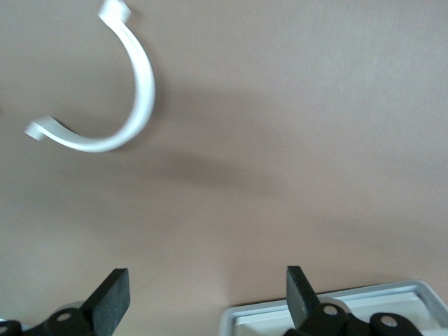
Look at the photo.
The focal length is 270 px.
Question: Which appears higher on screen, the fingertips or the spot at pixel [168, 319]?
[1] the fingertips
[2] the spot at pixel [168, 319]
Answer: [1] the fingertips

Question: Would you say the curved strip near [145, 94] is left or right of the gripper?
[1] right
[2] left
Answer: [2] left

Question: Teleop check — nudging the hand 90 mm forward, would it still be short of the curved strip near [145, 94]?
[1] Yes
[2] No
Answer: [1] Yes

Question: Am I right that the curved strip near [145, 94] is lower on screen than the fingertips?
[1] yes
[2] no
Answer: [2] no

